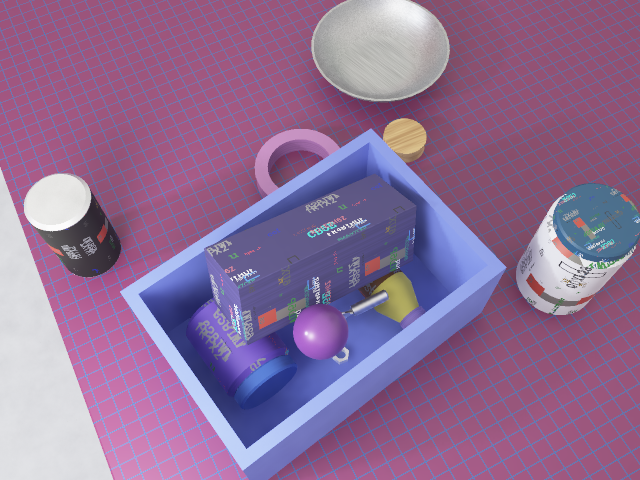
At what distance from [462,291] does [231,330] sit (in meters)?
0.222

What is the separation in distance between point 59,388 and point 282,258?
116.1cm

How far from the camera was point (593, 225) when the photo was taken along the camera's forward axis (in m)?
0.643

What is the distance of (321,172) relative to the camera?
2.307ft

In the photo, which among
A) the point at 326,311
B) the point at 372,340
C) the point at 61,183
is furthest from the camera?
the point at 372,340

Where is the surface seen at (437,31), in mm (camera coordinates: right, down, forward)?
(151, -268, 900)

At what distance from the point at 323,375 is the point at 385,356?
0.427ft

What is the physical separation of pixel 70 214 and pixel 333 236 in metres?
0.259

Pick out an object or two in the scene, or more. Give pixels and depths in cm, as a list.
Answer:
- can [73,224]: 68.1 cm
- ball [320,331]: 62.7 cm

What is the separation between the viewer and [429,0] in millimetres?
967

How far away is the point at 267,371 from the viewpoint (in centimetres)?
66.0

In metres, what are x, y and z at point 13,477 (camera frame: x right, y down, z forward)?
(-0.659, 0.510, 1.504)

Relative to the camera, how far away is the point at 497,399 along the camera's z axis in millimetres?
720

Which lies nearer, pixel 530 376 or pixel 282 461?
pixel 282 461

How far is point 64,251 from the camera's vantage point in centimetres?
72.0

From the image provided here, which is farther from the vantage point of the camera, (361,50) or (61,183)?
(361,50)

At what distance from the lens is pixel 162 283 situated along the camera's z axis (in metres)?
0.661

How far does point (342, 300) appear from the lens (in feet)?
2.516
